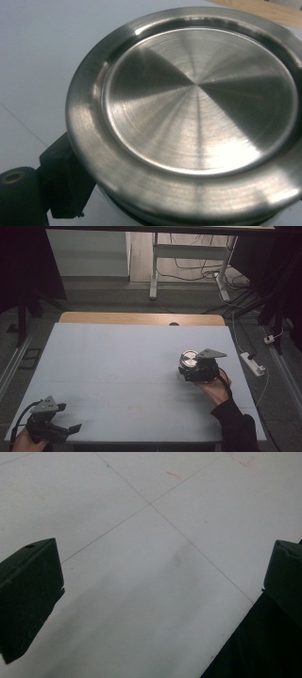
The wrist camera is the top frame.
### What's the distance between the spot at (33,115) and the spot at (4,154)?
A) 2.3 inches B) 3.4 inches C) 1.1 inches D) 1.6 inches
D

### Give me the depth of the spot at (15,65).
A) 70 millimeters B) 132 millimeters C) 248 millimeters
C

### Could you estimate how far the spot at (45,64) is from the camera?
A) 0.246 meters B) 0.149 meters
A

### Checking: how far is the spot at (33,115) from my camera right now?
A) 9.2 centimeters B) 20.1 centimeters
B

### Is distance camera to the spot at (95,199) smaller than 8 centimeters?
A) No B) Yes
A

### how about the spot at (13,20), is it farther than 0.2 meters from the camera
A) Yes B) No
A

